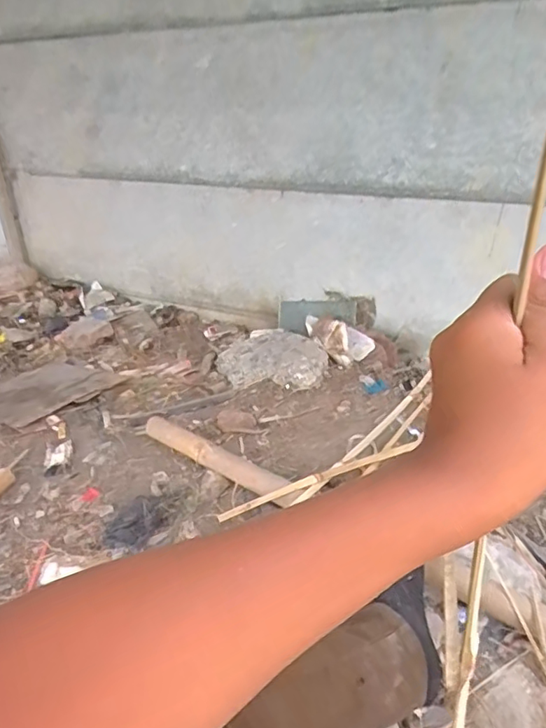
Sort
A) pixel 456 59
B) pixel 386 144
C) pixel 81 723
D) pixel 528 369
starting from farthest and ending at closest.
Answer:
pixel 386 144 > pixel 456 59 > pixel 528 369 > pixel 81 723

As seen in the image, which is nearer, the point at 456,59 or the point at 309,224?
the point at 456,59

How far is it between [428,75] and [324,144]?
273mm

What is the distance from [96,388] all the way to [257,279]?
22.06 inches

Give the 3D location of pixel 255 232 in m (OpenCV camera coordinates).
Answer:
(-0.049, -0.374, 1.539)

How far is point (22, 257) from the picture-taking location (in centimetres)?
220.5

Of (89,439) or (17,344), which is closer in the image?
(89,439)

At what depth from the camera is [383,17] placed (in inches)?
44.36

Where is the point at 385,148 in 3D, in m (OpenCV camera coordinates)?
(0.263, -0.506, 1.268)

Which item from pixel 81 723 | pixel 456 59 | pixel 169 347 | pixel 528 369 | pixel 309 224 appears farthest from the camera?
pixel 169 347

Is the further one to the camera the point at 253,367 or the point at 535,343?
the point at 253,367

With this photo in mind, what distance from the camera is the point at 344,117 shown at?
1263 millimetres

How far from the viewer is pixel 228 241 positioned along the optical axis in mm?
1601

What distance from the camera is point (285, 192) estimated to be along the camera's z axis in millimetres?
1435

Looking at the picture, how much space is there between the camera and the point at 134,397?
134.8cm

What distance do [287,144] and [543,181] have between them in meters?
1.226

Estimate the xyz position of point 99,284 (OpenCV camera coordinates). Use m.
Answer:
(-0.609, -0.278, 1.895)

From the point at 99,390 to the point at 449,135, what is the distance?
101.9 cm

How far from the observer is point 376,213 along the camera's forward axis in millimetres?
1341

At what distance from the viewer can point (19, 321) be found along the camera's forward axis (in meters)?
1.783

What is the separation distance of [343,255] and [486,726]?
1072 mm

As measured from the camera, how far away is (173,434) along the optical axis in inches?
43.33

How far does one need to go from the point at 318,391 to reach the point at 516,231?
22.93 inches
